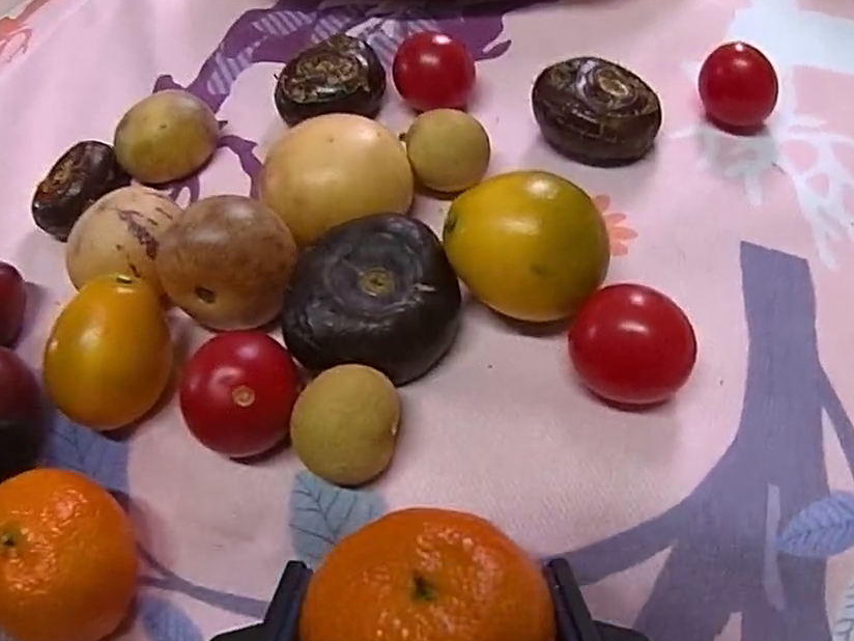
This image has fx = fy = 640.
**Question:** From the camera's own point of view, is the red tomato at (x=632, y=344) toward its right or left?
**Answer:** Right

**Question:** Imagine a barrier running down the right edge of the frame. Which would be nearer to it sideways, the orange at (x=425, y=616) or the red tomato at (x=632, y=344)?
**Answer:** The red tomato

**Question:** Scanning this photo from top to bottom, which of the red tomato at (x=632, y=344) or the orange at (x=425, y=616) do you reach last?
**Answer:** The orange

